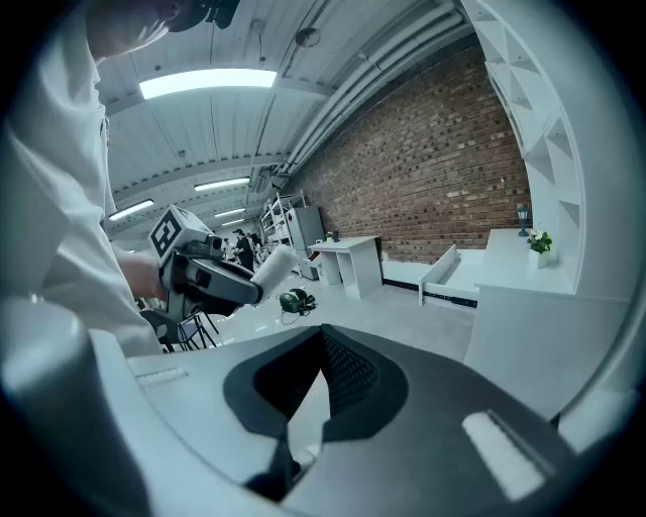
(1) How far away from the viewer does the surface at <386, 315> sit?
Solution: 1.48 m
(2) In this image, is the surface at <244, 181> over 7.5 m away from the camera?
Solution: No
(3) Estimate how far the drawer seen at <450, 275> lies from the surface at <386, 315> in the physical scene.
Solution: 0.93 m
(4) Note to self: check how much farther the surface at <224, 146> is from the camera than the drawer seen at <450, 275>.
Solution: 1.37 m
